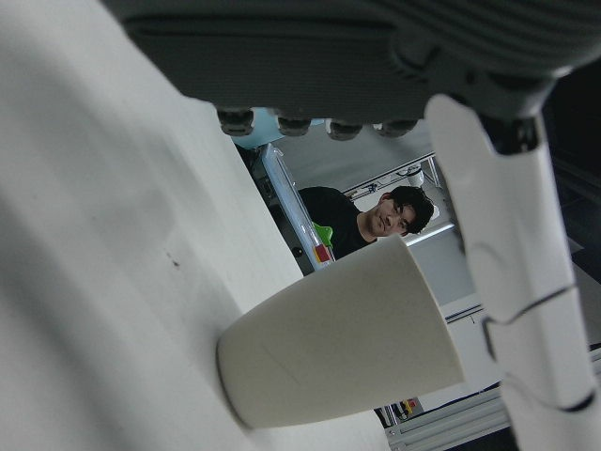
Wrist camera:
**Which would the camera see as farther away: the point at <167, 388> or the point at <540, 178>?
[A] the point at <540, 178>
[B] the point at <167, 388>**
[B] the point at <167, 388>

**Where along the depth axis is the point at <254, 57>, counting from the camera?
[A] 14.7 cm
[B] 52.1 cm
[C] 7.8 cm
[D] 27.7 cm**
[C] 7.8 cm

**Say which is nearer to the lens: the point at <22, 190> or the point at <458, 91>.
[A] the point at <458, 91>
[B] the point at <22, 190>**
[A] the point at <458, 91>

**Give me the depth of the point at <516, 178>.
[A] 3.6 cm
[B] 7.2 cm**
[B] 7.2 cm

